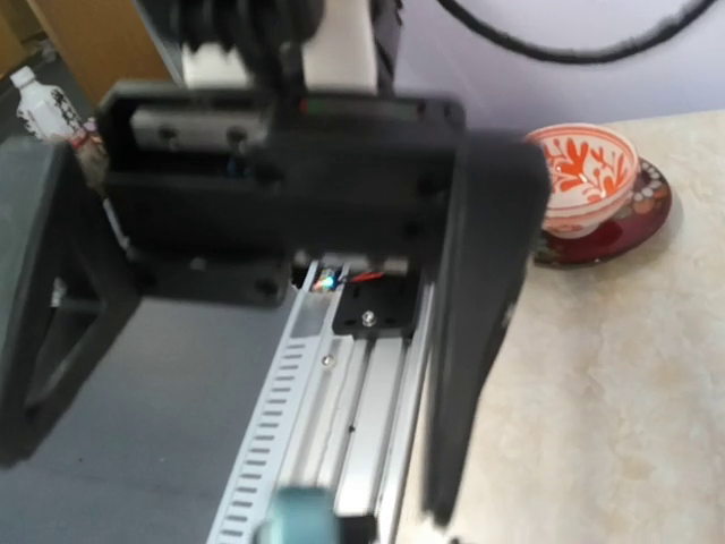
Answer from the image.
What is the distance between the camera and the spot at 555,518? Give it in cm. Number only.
30.7
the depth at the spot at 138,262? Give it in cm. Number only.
17.2
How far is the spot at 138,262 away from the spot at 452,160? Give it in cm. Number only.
10.1
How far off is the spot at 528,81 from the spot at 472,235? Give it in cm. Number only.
53.5
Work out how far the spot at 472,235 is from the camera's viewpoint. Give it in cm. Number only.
11.9
